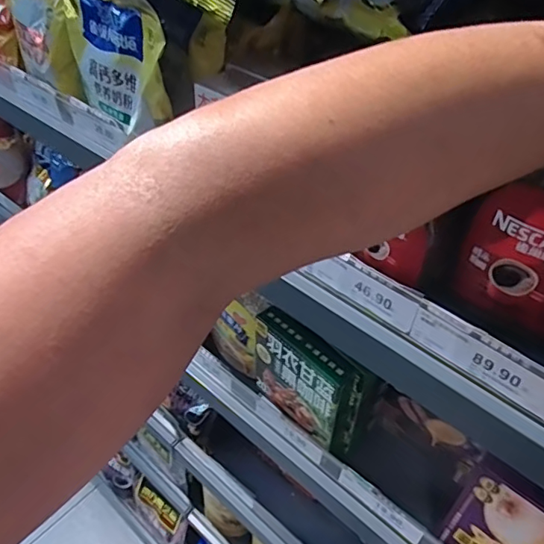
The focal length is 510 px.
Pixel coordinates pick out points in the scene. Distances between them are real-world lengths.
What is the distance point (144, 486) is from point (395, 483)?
85.9cm

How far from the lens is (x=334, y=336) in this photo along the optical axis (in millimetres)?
584

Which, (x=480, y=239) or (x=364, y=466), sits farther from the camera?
(x=364, y=466)

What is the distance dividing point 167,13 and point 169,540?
1.178 meters

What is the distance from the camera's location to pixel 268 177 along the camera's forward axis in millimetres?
177

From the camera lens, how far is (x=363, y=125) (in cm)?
17.8

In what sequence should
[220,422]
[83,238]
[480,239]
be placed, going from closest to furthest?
1. [83,238]
2. [480,239]
3. [220,422]

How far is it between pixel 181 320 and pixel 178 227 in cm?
3.4

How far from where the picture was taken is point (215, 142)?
0.585ft

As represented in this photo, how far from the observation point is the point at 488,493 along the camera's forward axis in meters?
0.433

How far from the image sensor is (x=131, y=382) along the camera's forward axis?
7.11 inches

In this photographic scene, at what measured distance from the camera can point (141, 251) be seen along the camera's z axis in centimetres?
17.2

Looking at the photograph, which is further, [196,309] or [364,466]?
[364,466]

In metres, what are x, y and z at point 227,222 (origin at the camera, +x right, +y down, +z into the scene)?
(-0.015, -0.017, 0.180)

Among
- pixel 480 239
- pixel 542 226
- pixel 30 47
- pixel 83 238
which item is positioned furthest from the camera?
pixel 30 47

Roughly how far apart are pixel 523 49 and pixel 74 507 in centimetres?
166.6

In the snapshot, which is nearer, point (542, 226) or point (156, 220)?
point (156, 220)

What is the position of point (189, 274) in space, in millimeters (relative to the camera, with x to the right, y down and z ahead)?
(-29, 1, 181)

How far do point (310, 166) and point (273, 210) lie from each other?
20 millimetres

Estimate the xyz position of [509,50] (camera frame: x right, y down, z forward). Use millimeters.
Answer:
(88, -82, 190)

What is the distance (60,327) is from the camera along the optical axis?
162mm

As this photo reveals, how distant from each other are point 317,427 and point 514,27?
454mm

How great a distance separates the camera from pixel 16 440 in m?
0.159
